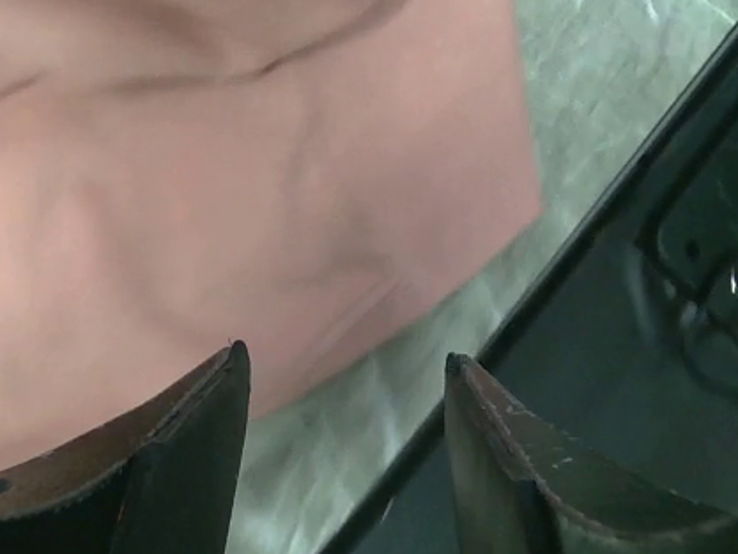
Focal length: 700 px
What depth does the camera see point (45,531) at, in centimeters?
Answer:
6.0 centimeters.
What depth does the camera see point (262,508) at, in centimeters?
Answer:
20.2 centimeters.
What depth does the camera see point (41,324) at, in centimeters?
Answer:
18.7 centimeters.
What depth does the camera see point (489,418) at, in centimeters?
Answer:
10.3 centimeters.
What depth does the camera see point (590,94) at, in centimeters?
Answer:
22.9 centimeters.
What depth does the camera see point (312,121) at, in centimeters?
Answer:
20.6 centimeters.
